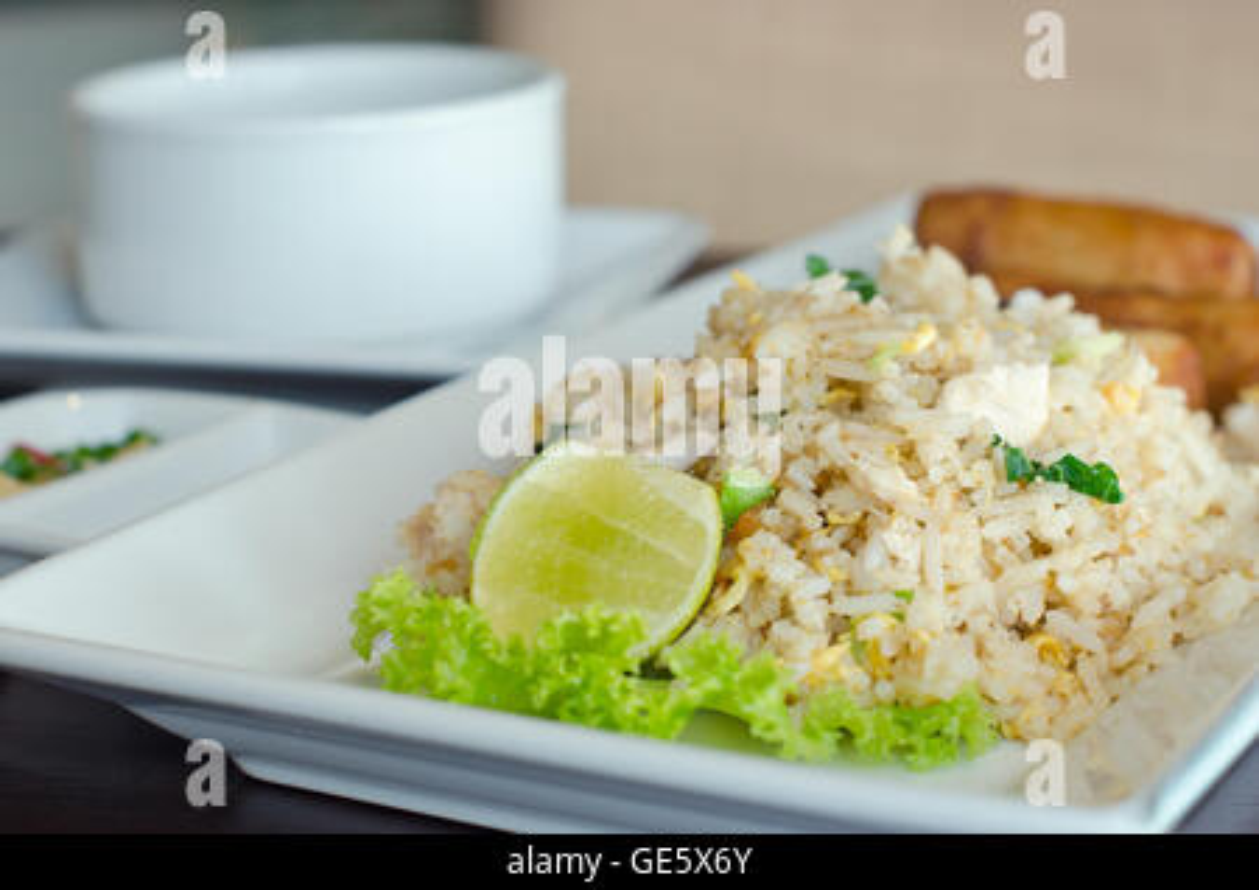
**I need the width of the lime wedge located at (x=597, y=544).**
4.3 centimetres

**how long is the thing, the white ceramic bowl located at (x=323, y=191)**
12.5 centimetres

